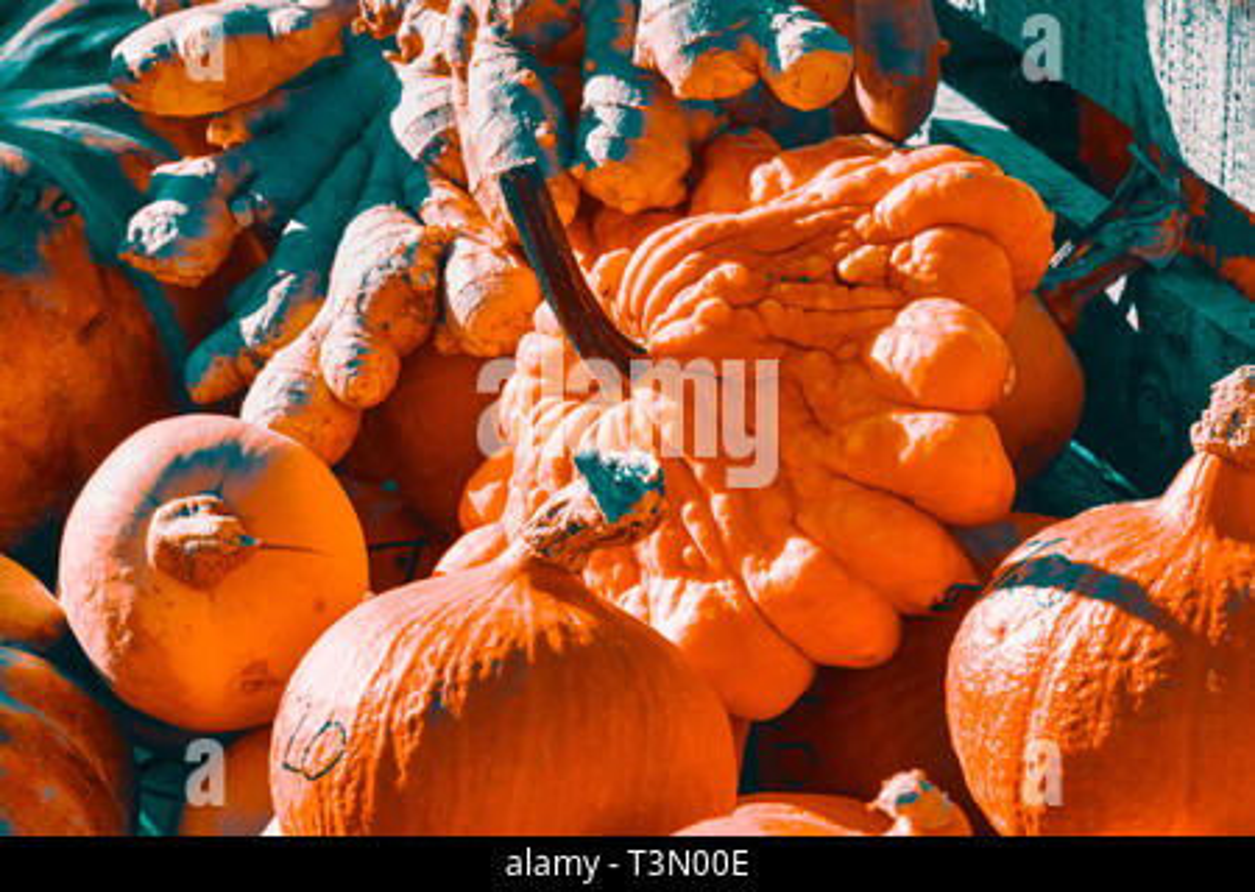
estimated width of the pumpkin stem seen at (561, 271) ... 15 millimetres
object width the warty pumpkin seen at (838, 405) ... 214 millimetres
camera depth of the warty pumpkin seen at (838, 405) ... 812 millimetres
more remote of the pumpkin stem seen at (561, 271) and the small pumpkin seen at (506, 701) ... the pumpkin stem
